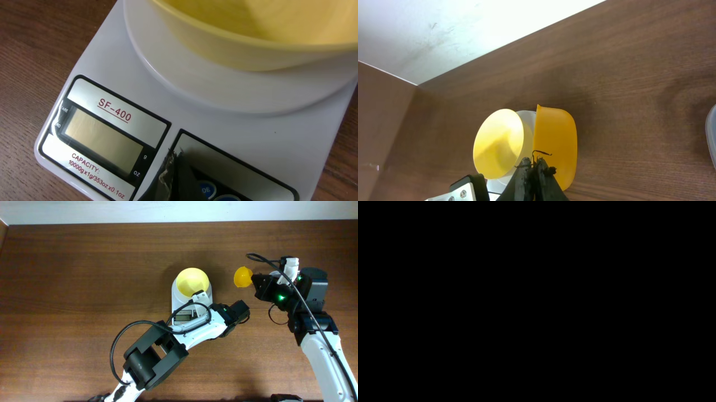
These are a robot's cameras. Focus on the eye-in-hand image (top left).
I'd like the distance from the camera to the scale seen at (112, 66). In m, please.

About 0.11 m from the camera.

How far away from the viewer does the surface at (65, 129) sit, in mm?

Looks like 111 mm.

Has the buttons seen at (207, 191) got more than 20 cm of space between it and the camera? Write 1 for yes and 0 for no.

0

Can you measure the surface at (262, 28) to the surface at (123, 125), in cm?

~9 cm

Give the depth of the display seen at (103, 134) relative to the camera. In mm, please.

The depth is 108 mm.

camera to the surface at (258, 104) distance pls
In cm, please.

Looks like 9 cm.

